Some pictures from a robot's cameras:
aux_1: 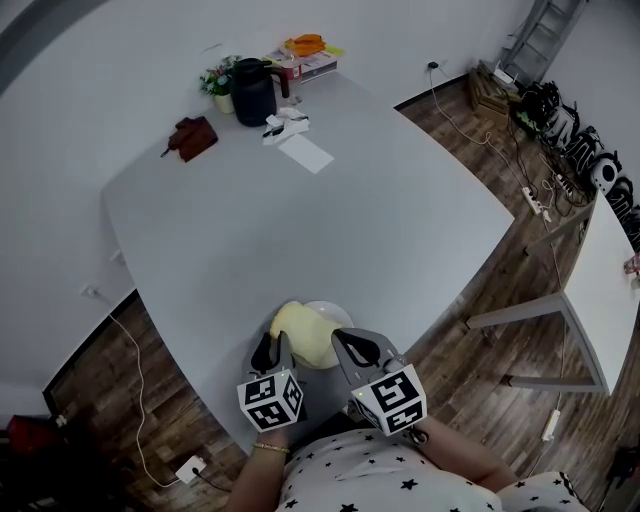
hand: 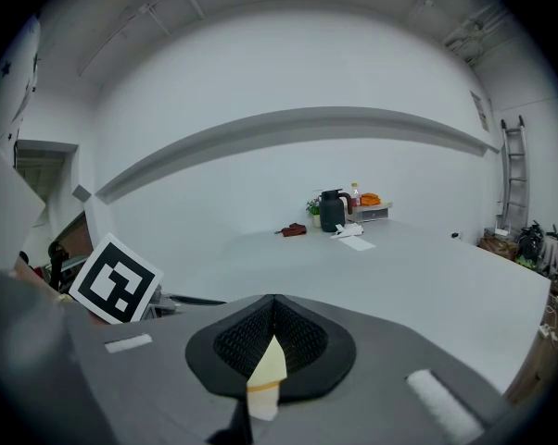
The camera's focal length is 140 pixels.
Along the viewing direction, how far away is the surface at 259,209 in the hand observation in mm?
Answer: 925 mm
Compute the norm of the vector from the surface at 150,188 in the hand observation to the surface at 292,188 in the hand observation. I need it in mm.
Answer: 1188 mm
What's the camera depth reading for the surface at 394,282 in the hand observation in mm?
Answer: 253 mm
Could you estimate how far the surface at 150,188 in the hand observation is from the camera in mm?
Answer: 925 mm
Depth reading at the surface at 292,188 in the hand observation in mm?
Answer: 894 mm
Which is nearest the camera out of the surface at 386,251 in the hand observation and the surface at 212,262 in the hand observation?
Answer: The surface at 386,251 in the hand observation
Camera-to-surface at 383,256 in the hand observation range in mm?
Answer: 369 mm
